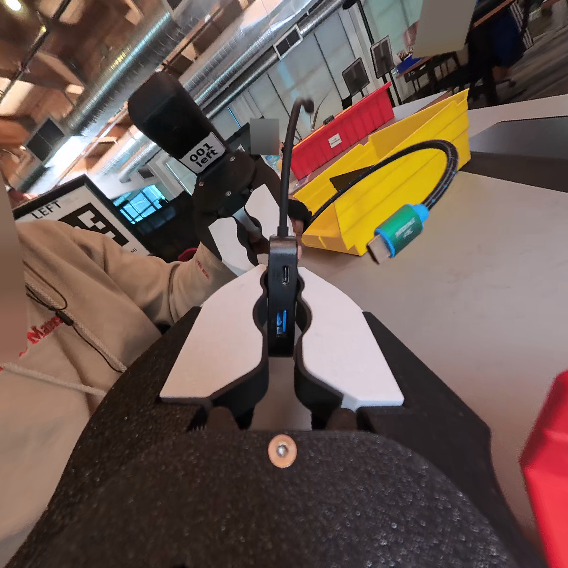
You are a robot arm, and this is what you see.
Operator: In three-dimensional space, how far apart are the yellow bin located at [384, 196] and point [507, 391]? Roughly is fine.
Robot: 28 cm
Operator: I want to know how far point [98, 293] is from point [48, 45]. Roughly is fine.
Robot: 455 cm
Operator: How far into the scene is the yellow bin located at [384, 196], counting from the camera? Roughly is fine.
Robot: 34 cm
